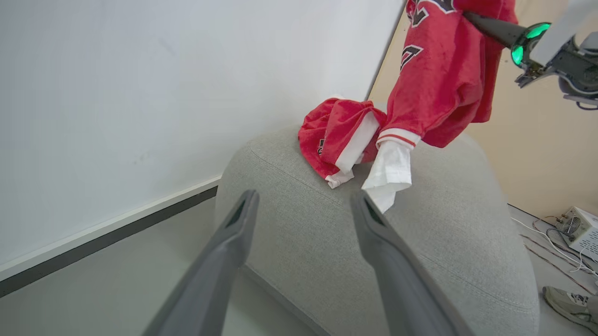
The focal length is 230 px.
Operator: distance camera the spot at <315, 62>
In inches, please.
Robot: About 33.6 inches.
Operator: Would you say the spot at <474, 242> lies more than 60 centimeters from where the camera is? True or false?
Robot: False.
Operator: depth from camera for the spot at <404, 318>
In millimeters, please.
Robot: The depth is 58 millimeters.
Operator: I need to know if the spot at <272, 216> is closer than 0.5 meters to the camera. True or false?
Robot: True.
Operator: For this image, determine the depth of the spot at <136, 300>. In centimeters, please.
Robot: 42.8 centimeters, roughly.
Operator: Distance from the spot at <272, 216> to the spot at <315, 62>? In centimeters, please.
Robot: They're about 70.4 centimeters apart.
